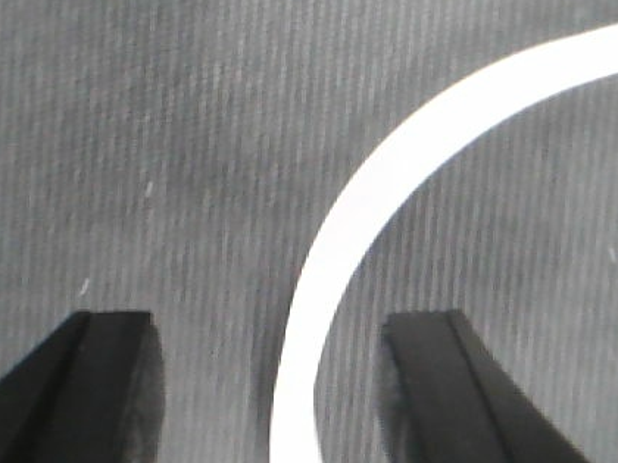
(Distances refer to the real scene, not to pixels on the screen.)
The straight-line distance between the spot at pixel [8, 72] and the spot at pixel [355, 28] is 3.0 inches.
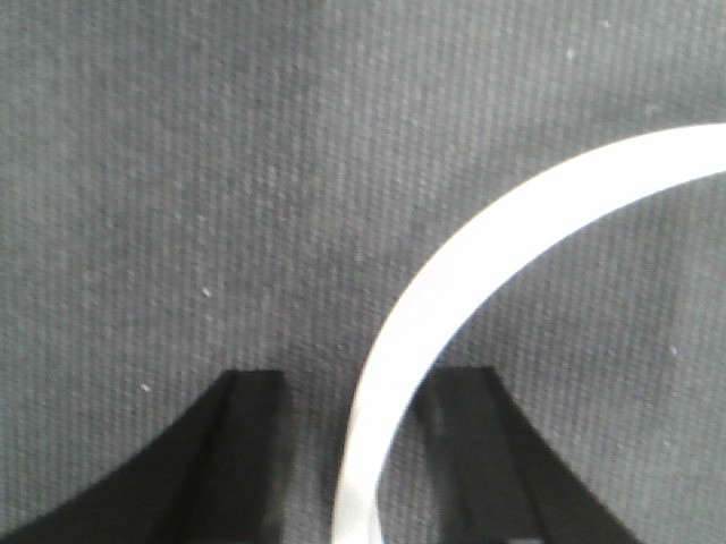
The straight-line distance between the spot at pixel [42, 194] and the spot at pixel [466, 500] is 4.0 inches.
